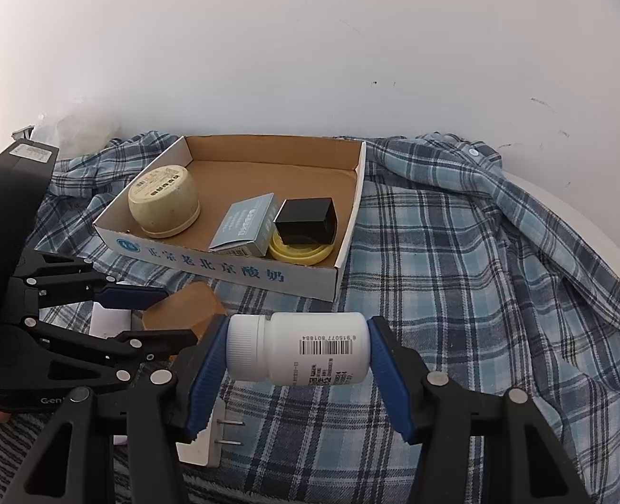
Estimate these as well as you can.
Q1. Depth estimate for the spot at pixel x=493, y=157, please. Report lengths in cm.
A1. 30.3

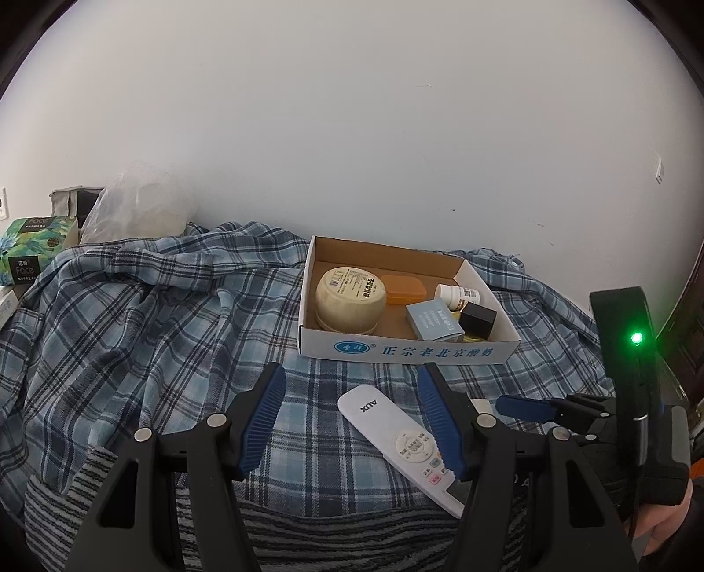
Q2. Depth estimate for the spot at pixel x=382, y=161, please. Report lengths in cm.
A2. 38.4

